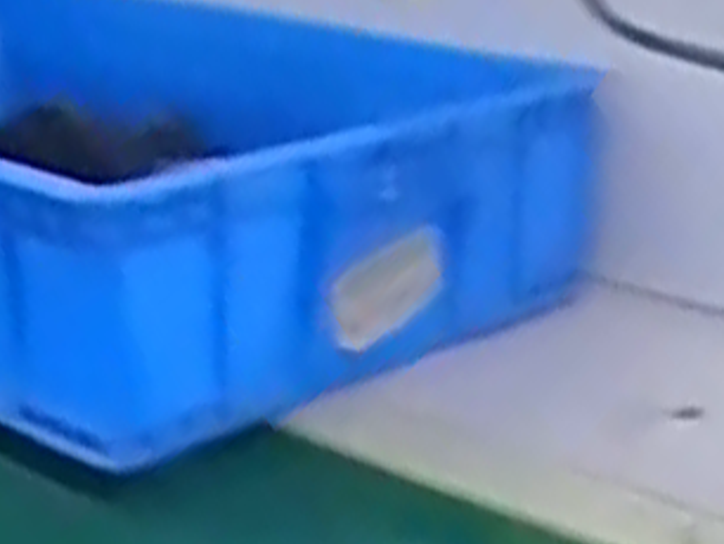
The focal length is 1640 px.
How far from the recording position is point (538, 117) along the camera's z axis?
1.009m

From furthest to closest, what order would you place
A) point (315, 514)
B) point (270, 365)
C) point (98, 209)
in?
1. point (315, 514)
2. point (270, 365)
3. point (98, 209)

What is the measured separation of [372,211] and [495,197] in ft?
0.272

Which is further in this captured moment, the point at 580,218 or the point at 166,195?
the point at 580,218

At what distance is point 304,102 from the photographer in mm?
1249

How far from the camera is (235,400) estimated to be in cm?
84.9

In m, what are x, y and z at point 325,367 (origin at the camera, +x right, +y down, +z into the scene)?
(-0.020, 0.052, 0.898)

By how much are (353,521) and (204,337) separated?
186mm

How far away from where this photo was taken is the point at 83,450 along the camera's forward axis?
0.801 m

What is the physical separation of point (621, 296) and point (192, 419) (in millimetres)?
298

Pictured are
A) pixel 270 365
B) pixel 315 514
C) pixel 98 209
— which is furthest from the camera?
pixel 315 514

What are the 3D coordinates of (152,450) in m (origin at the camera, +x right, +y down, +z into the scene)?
(-0.101, 0.087, 0.805)

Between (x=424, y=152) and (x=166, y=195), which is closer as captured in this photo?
(x=166, y=195)

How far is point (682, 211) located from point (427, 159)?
0.520 feet

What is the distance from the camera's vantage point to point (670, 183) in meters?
0.974

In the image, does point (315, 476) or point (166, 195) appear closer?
point (166, 195)

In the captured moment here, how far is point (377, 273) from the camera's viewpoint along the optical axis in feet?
2.982

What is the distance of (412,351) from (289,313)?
0.126 m

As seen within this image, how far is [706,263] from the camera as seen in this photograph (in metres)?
0.978

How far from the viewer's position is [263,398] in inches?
33.91

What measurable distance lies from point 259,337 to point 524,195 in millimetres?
203

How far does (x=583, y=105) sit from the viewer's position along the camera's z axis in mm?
1026

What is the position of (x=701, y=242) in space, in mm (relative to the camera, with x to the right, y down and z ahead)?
(203, -18, 974)
